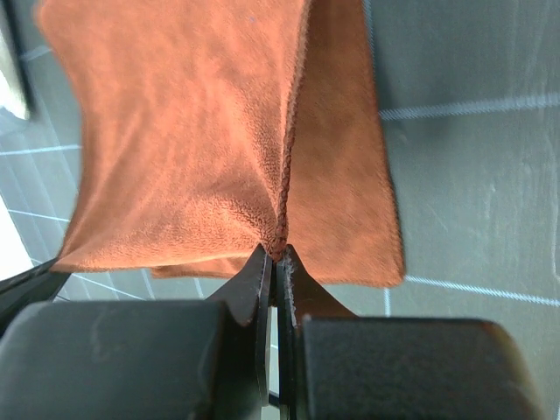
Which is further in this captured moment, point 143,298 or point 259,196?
point 143,298

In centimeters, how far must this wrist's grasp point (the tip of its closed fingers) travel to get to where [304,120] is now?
10.8

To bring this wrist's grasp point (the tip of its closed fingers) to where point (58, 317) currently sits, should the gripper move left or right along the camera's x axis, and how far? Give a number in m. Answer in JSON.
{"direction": "left", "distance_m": 0.019}

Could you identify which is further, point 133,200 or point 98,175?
point 98,175

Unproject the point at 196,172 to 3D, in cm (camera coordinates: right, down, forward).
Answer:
(-6.3, -2.7, 25.6)

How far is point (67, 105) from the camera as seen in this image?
15.34 inches

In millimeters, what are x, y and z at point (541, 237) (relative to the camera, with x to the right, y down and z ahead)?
(136, 15, 177)

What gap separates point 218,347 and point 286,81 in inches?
7.61

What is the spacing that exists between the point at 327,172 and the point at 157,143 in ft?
0.487

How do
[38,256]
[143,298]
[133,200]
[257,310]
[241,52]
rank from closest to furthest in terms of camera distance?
[257,310], [241,52], [133,200], [143,298], [38,256]

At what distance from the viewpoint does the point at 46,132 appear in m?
0.444

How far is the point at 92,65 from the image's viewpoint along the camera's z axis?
1.009 feet

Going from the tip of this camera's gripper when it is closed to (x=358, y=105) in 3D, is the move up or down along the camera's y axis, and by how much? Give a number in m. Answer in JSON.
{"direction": "up", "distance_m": 0.080}

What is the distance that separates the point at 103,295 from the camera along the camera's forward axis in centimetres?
54.8

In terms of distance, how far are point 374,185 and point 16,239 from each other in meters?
0.781

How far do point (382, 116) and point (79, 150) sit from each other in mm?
374

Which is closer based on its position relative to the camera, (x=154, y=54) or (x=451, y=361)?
(x=451, y=361)

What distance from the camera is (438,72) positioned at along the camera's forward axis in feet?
0.575

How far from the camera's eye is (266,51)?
0.211 meters

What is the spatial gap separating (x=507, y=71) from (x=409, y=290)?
0.143 meters

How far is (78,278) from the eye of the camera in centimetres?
58.1

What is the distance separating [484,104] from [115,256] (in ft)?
0.844

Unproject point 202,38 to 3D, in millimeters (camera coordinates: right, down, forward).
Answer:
(-55, -119, 235)

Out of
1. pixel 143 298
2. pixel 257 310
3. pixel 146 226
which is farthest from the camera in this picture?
pixel 143 298

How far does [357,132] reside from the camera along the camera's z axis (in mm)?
208

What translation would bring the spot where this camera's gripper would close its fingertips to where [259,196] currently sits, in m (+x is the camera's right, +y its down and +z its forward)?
(-0.009, -0.025, 0.035)

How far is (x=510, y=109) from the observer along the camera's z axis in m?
0.164
